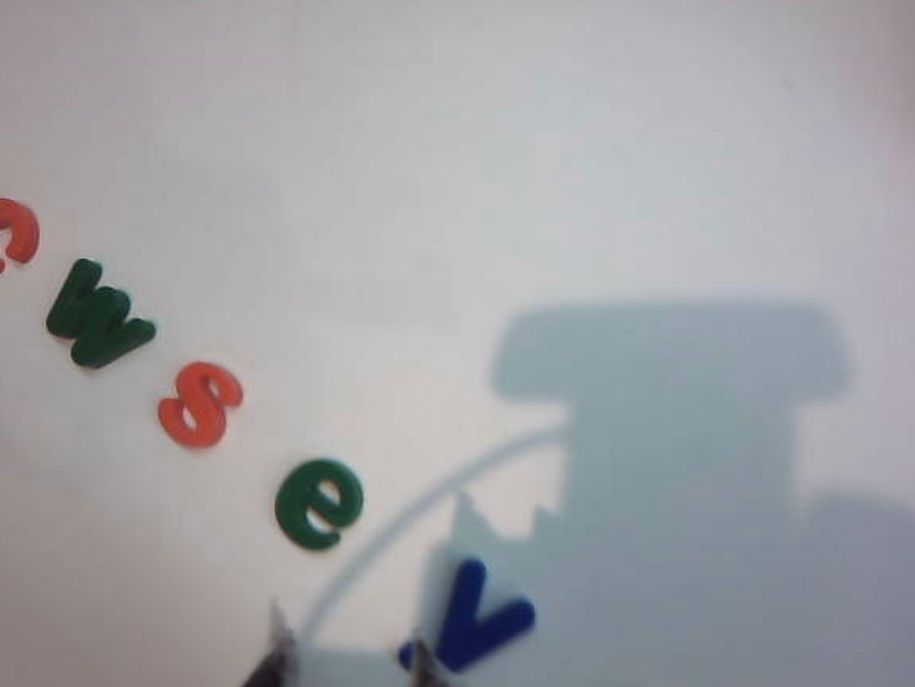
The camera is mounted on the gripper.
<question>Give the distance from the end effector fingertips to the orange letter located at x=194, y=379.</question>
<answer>Approximately 130 millimeters.</answer>
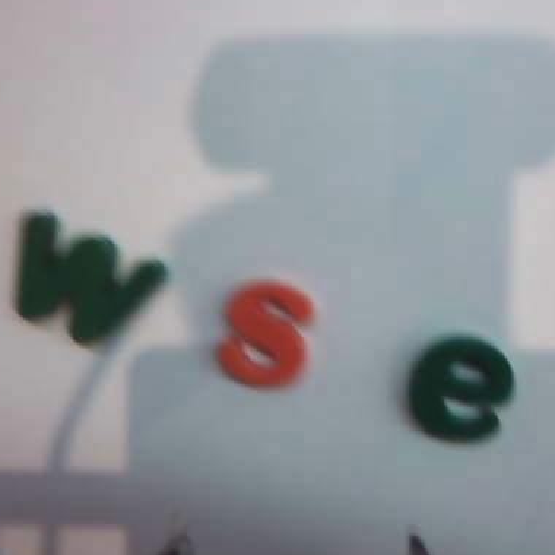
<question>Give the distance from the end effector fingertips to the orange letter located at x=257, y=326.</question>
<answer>Approximately 59 millimeters.</answer>
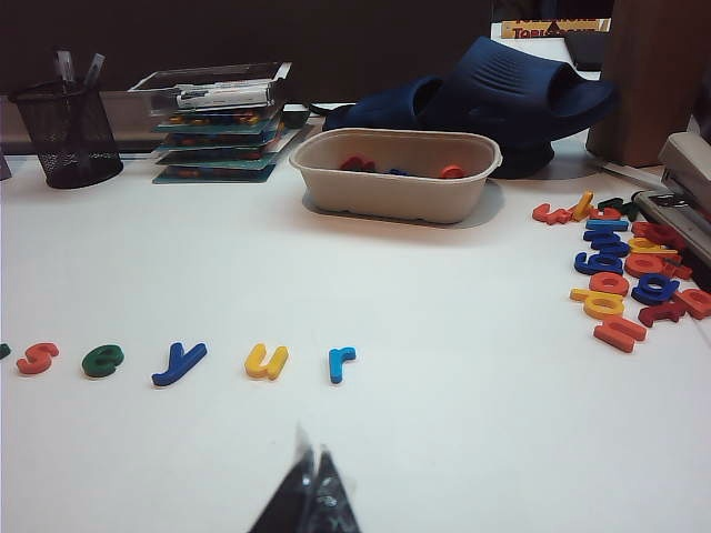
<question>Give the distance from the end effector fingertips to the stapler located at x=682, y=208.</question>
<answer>Approximately 427 millimeters.</answer>
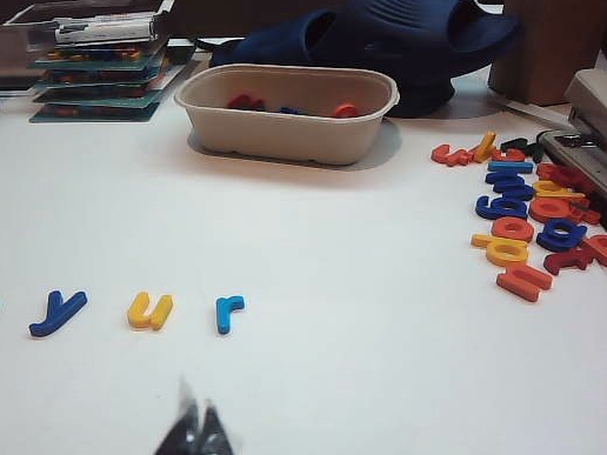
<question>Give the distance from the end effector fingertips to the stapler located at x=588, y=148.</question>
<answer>Approximately 430 millimeters.</answer>
